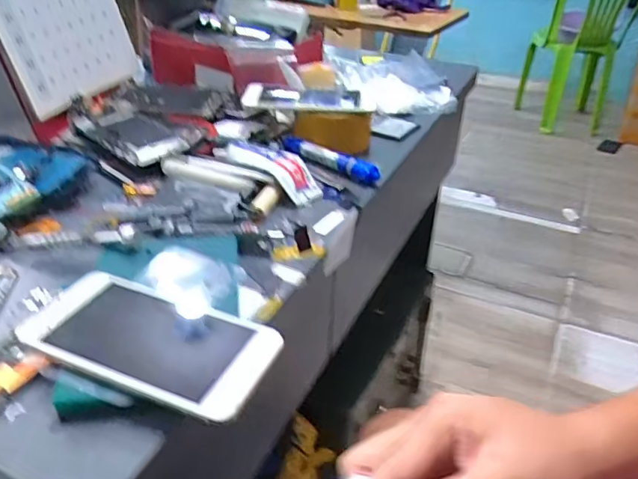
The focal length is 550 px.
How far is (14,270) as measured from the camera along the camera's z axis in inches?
17.41

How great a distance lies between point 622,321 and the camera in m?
1.54

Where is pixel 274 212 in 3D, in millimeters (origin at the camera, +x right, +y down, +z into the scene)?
(-42, -25, 529)

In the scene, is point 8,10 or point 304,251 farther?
point 8,10

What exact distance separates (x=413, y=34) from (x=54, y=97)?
3.086ft

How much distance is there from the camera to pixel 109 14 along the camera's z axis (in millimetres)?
747

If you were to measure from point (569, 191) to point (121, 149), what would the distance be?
1973 mm

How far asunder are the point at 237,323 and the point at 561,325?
132.3 centimetres

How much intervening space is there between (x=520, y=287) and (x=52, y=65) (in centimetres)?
138.8

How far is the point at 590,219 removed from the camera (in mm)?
1947

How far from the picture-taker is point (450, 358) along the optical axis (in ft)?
4.51

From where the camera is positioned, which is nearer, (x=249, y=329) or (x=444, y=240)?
(x=249, y=329)

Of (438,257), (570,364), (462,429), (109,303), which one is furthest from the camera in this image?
(438,257)

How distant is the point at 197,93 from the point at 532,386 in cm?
103.1

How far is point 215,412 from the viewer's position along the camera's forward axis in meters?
0.30

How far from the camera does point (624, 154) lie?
2444mm

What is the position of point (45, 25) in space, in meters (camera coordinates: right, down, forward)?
(-0.322, -0.252, 0.656)

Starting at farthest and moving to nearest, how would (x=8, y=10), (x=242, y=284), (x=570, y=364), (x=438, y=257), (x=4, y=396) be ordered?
(x=438, y=257), (x=570, y=364), (x=8, y=10), (x=242, y=284), (x=4, y=396)

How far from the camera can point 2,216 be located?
0.48 m

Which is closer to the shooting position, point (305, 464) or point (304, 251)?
point (304, 251)

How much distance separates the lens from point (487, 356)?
4.502 ft

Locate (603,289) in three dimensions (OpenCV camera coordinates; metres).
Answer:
(0.860, 0.150, 1.653)

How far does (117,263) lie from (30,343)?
4.11 inches
